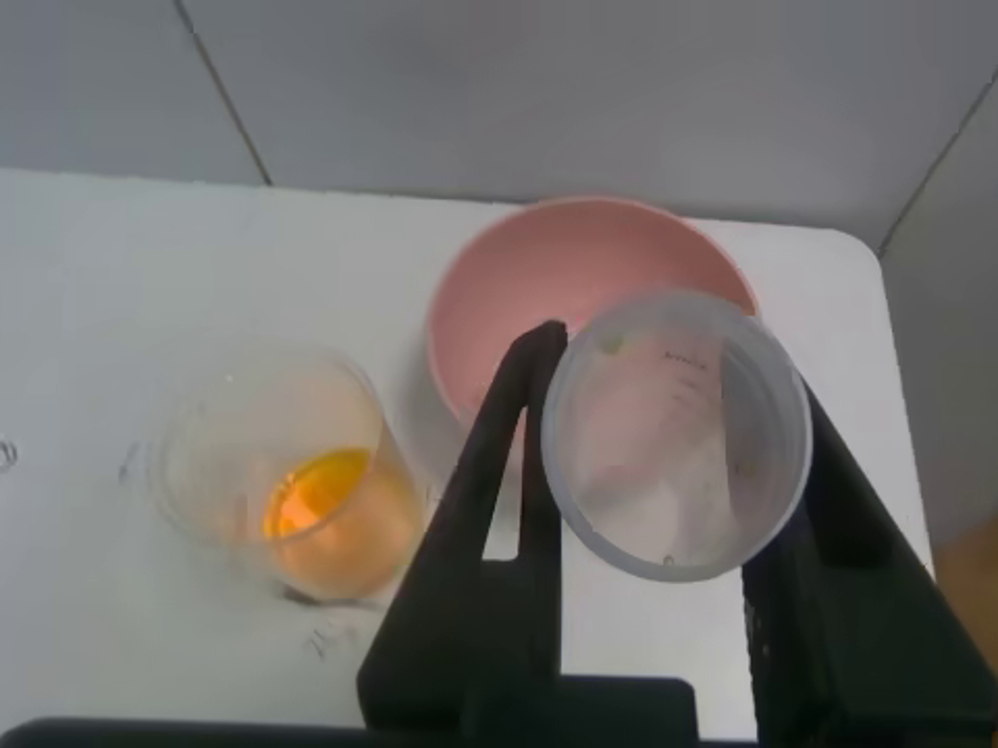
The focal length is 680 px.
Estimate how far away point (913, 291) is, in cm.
49.5
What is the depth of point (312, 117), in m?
0.374
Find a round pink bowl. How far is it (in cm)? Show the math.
Location: (581, 252)
Endpoints: (429, 341), (703, 236)
Span in the image = sqrt((703 - 429)^2 + (341 - 236)^2) = 293 px
Physical span ≈ 13.9 cm
Depth = focal length * physical span / span in the image = 680 * 13.9 / 293 = 32.3 cm
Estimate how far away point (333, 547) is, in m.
0.239
